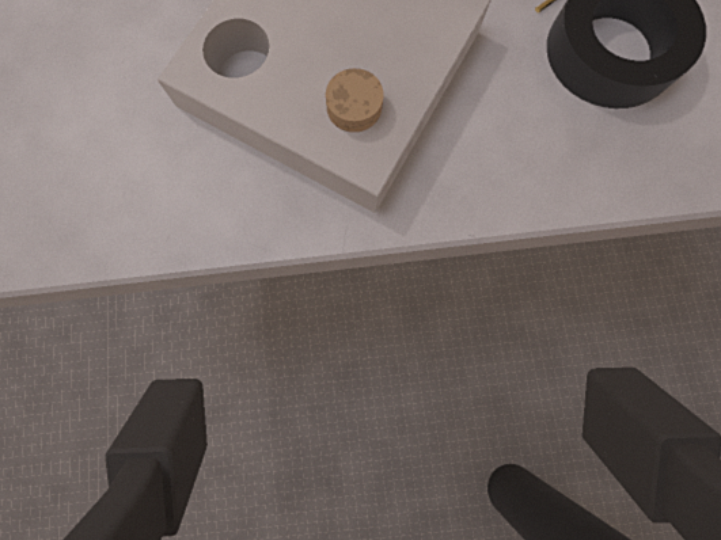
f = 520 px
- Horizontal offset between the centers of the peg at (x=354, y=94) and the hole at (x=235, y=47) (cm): 5.3 cm
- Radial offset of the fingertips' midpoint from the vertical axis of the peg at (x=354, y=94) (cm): 10.0 cm
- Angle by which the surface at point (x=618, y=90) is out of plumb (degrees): 1 deg
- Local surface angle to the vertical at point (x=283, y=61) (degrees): 90 deg
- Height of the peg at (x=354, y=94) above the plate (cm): 1.0 cm
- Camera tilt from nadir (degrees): 9 deg
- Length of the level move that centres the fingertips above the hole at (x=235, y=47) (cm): 13.7 cm
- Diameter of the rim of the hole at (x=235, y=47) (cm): 2.6 cm
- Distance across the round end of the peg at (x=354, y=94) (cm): 2.1 cm
